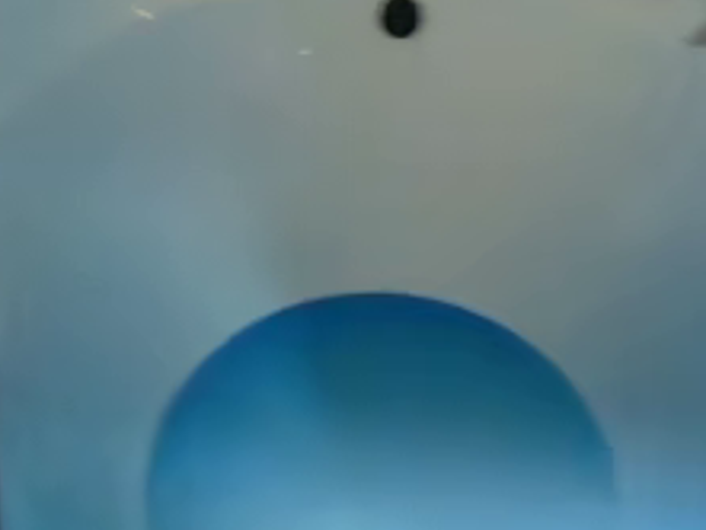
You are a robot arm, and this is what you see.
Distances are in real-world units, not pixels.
Distance (the spot at pixel (321,365), the spot at pixel (388,39)) ... 2.8 cm
the spot at pixel (65,116) to the spot at pixel (560,512) dist ... 5.5 cm
the spot at pixel (560,512) distance from lens ... 9.3 cm
camera-to-spot at pixel (321,365) distance ... 9.0 cm
